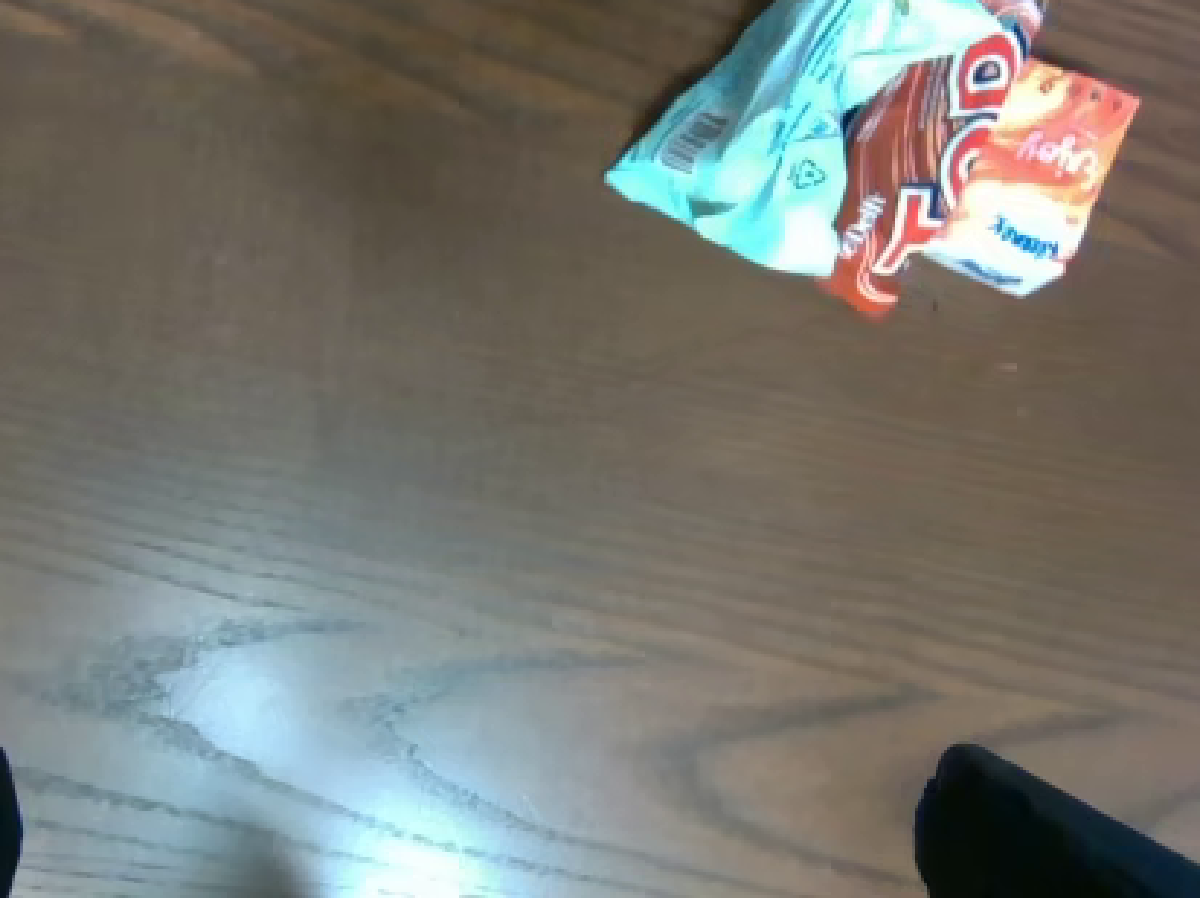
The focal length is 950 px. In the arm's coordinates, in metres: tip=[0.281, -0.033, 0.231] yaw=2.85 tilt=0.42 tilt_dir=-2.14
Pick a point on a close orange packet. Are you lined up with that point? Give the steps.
Close orange packet: pixel (1012, 233)
Spot straight below the gripper: (382, 523)
Gap right in the picture ≈ 0.208 m
Gap up in the picture ≈ 0.101 m
Picture right, in the arm's axes = (cos(yaw), sin(yaw)) = (cos(2.85), sin(2.85)) = (-0.958, 0.287)
Picture up, in the arm's axes = (-sin(yaw), cos(yaw)) = (-0.287, -0.958)
Move = gap right × picture right + gap up × picture up = 0.208 × (-0.958, 0.287) + 0.101 × (-0.287, -0.958) = (-0.228, -0.037) m
Target = tip + move = (0.281, -0.033) + (-0.228, -0.037) = (0.053, -0.070) m
Length of the move = √((-0.228)² + (-0.037)²) = 0.231 m
Lined up (within 0.02 m)? 0.231 ≥ 0.02, so no
